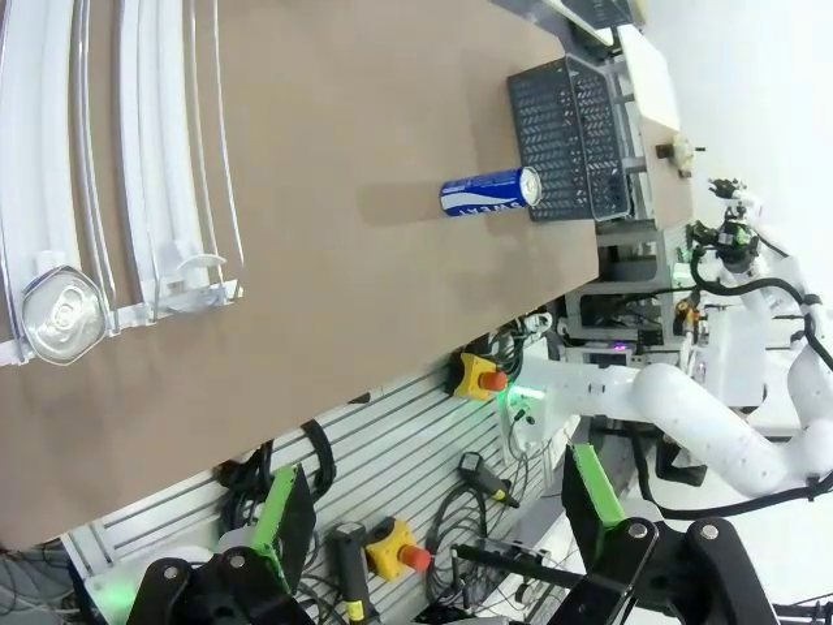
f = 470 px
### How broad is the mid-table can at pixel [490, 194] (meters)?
Edge to edge, the mid-table can at pixel [490, 194] spans 0.050 m.

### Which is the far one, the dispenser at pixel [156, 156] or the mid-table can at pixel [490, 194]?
Depth comparison of the dispenser at pixel [156, 156] and the mid-table can at pixel [490, 194]: the farther is the mid-table can.

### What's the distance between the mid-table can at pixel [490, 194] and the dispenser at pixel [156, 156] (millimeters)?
The segment joining the mid-table can at pixel [490, 194] and the dispenser at pixel [156, 156] has a length of 400 mm.

